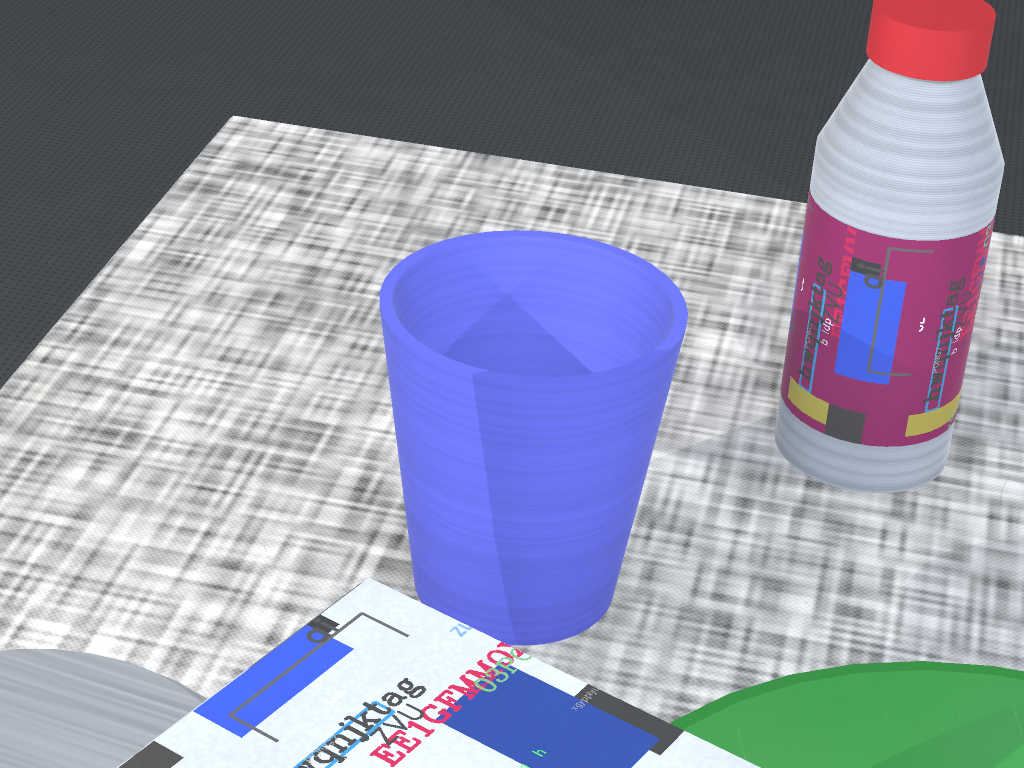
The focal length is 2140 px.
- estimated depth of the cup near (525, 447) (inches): 18.5
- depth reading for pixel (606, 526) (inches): 19.5
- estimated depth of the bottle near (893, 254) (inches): 21.1
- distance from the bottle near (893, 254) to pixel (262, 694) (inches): 12.5
